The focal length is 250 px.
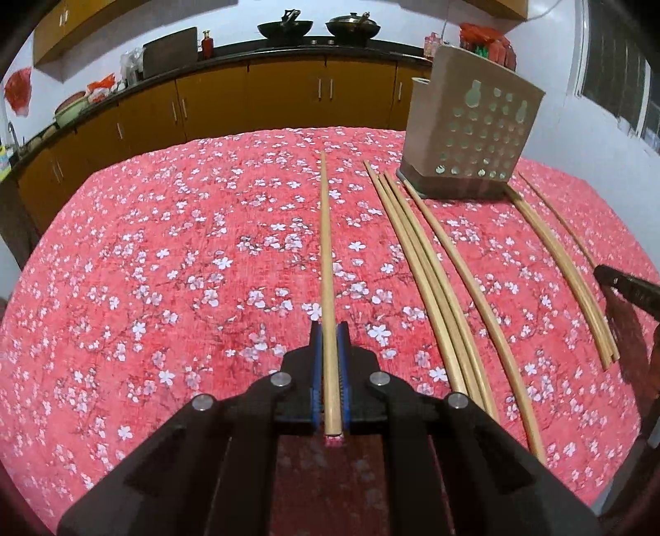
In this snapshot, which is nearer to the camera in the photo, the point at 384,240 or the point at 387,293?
the point at 387,293

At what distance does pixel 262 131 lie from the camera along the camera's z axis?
1.053ft

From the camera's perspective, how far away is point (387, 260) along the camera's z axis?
0.551 ft

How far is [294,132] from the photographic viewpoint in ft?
1.049

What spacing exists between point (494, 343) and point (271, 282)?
0.469ft

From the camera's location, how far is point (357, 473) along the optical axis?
0.277 ft

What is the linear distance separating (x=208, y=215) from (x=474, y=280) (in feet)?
0.697

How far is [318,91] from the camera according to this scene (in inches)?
41.77

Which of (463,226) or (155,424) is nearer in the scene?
(155,424)

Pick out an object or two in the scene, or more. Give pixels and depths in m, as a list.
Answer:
- beige perforated utensil holder (470, 136): 0.175 m

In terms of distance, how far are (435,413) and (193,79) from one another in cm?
143.7

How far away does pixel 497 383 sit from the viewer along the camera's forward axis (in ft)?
0.361

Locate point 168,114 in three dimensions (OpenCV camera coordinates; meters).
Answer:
(-0.841, -0.809, 0.942)

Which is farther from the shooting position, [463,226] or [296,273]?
[463,226]

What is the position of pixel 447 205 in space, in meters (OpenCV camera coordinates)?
(0.112, -0.061, 0.218)

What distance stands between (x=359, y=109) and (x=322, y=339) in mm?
1398

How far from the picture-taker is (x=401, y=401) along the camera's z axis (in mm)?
64

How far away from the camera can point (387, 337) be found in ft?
0.432
